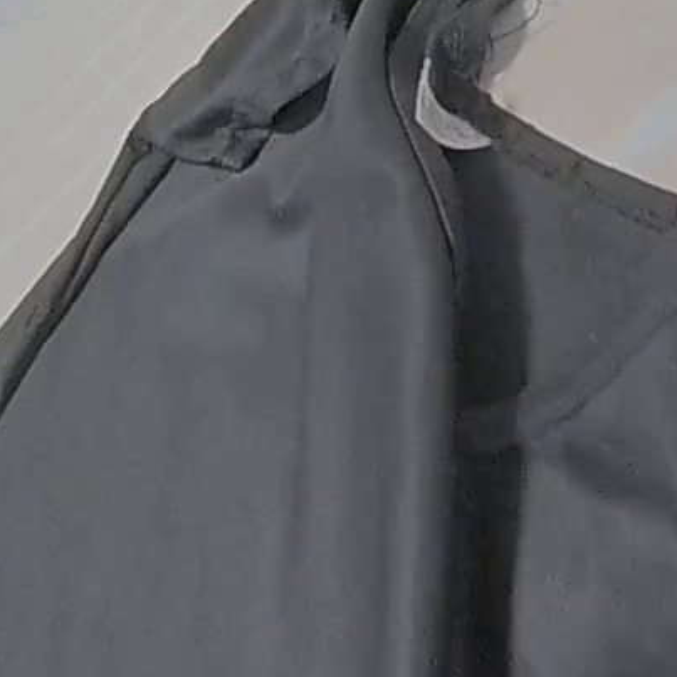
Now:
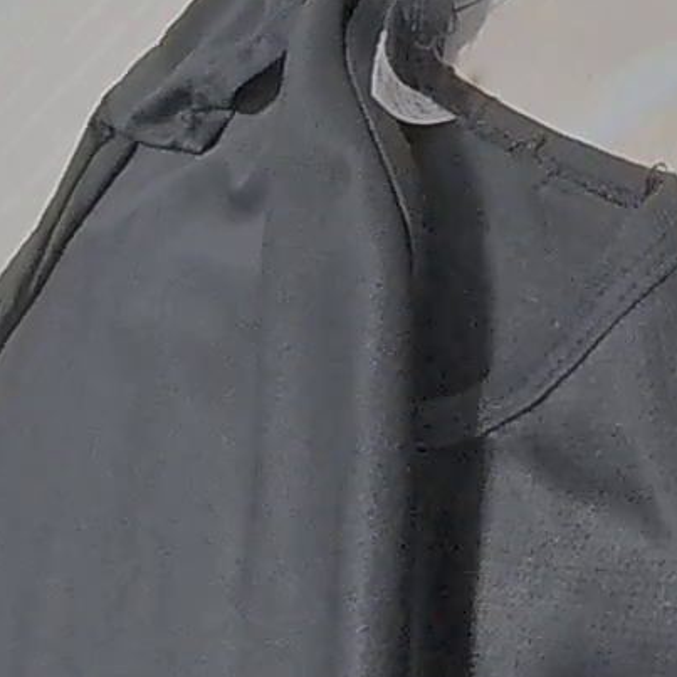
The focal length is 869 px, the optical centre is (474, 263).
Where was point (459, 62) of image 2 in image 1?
[496, 90]
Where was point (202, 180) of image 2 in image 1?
[241, 196]
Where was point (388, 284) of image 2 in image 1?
[431, 300]
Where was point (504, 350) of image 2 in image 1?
[541, 363]
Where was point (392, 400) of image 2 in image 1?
[434, 409]
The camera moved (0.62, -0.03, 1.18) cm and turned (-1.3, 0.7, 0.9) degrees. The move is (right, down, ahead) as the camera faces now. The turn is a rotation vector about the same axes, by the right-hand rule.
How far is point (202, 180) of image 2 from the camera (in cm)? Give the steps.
Match in image 1: (241, 196)
Lens distortion: too large to triangulate
Estimated depth ~ 29.5 cm
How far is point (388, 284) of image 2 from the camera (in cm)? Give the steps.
Match in image 1: (431, 300)
Lens distortion: small
Corrected for the turn = (431, 300) rotated by (1.3, -0.7, -0.9) degrees = (421, 281)
Parallax in x = 421 - 388 = 33 px
Pixels from centre = 421 - 474 = -53 px
Depth = (focal length * move right - pixels from centre * move ahead) / parallax = (869 * 0.62 - (-53) * 1.18) / 33 = (538.78 - (-62.54)) / 33 = 601.32 / 33 = 18.2 cm
